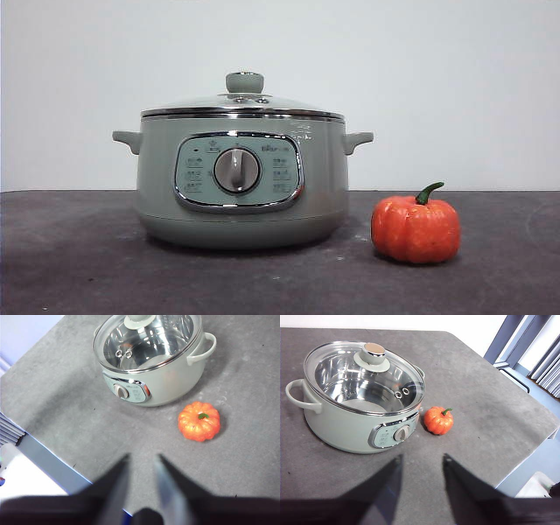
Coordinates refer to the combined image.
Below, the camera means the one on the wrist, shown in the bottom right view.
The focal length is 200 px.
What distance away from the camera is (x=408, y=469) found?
0.446 metres

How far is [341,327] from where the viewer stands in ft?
2.664

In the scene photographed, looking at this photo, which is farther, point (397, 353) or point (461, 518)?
point (397, 353)

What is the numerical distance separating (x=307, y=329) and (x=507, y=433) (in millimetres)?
783

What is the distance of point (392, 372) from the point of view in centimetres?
49.6

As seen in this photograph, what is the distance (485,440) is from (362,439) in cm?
38.1

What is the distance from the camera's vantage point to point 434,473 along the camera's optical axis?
0.460m

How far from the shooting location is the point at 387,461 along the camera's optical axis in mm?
444

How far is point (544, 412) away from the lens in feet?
2.828

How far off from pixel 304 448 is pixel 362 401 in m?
0.182

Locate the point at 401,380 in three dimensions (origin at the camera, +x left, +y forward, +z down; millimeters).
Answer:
(56, 500, -99)

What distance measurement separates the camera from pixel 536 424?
2.526ft

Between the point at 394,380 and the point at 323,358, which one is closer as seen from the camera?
the point at 323,358

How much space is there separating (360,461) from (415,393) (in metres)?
0.192

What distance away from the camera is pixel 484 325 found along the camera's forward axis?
1.450 metres

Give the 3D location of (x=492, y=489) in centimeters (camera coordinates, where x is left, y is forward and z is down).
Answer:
(-3.0, 8.6, 3.0)

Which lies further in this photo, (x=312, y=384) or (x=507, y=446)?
(x=507, y=446)
